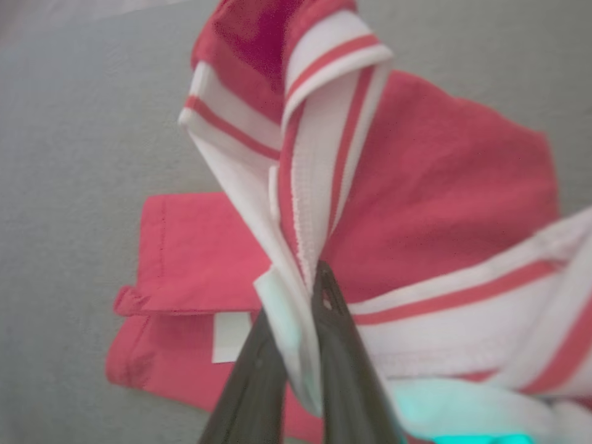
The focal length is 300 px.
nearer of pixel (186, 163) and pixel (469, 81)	Pixel (469, 81).
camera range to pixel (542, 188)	154 mm.
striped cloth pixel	(441, 184)
